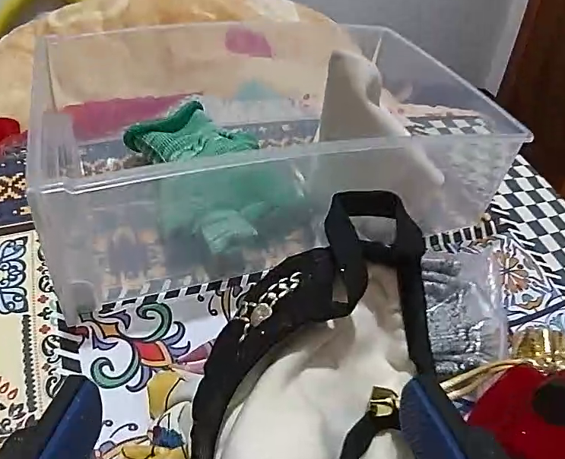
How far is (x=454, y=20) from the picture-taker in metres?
1.98

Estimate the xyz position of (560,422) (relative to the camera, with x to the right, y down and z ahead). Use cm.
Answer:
(10.4, 6.9, 14.0)

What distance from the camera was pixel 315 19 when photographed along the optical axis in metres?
0.90

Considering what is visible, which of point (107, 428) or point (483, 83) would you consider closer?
point (107, 428)

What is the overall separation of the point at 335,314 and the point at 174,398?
2.57 inches

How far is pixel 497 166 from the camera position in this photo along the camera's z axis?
24.5 centimetres

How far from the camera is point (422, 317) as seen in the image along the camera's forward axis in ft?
0.56

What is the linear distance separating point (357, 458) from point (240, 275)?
0.11 m

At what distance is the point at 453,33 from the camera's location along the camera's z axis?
2033mm

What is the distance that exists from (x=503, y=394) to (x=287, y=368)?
0.09 m

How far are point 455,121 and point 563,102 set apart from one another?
82.27 inches

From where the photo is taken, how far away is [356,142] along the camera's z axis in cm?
19.2

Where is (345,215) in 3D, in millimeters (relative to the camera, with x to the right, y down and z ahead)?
(24, -5, 176)

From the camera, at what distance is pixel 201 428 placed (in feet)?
0.46

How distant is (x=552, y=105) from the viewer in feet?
6.41

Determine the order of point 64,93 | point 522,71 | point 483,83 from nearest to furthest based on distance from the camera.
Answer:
point 64,93, point 522,71, point 483,83

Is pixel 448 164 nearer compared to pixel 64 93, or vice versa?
pixel 448 164

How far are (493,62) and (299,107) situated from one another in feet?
7.80

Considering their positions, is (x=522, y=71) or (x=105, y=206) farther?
(x=522, y=71)

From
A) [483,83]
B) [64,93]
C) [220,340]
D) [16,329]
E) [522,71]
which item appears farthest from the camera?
[483,83]

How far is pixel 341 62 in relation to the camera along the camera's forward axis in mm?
188

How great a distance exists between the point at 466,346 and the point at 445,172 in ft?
0.29

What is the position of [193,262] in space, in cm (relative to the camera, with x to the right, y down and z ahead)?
(-3.9, 1.4, 20.2)
